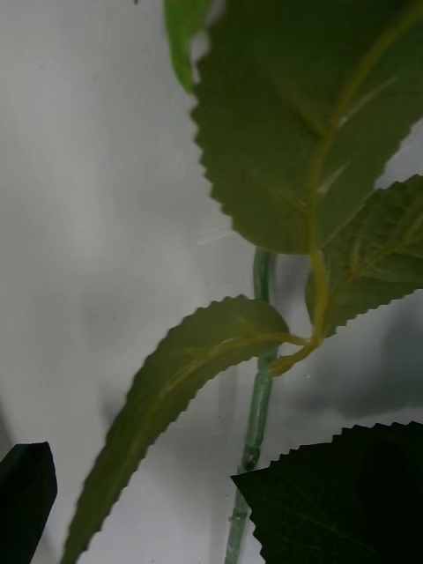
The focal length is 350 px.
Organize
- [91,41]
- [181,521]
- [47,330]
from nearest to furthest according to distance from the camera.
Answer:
[91,41], [47,330], [181,521]

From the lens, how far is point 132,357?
126mm

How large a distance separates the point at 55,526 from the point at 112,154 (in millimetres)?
171

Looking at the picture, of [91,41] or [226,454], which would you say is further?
[226,454]

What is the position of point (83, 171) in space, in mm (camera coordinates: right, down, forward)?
(-38, -34, 105)

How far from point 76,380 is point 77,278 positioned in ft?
0.138

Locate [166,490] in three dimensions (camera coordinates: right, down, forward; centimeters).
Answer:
(-1.8, 9.0, 14.7)

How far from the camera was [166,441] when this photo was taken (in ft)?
0.452

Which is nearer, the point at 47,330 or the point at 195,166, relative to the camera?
the point at 195,166

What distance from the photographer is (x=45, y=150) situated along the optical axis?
0.103 metres

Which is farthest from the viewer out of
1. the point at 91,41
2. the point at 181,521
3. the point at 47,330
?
the point at 181,521

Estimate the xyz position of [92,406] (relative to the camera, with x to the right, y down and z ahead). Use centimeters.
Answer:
(-4.6, 4.9, 13.5)

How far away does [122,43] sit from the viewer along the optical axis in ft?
0.302

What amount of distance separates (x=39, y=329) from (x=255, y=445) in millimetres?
93

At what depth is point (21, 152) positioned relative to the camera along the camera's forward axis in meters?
0.104

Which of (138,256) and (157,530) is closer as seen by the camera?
(138,256)

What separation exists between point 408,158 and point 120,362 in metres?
0.113

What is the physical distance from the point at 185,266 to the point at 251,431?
0.230ft

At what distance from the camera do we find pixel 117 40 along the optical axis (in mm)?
92

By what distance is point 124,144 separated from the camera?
101 millimetres

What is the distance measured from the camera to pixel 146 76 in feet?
0.309

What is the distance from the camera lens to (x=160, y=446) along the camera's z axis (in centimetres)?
13.9
